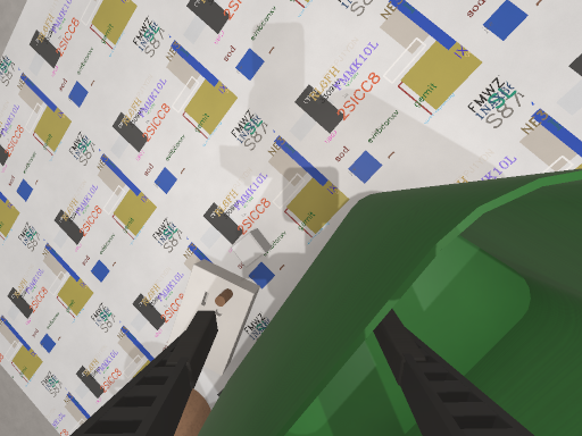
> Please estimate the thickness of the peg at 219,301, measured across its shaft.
Approximately 1 centimeter.
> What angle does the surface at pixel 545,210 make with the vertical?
Approximately 0 deg.
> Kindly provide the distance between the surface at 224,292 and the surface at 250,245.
Approximately 5 centimeters.
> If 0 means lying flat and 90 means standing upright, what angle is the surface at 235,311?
Approximately 0 deg.
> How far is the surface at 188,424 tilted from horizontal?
Approximately 83 deg.
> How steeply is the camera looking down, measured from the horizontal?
Approximately 78 deg.
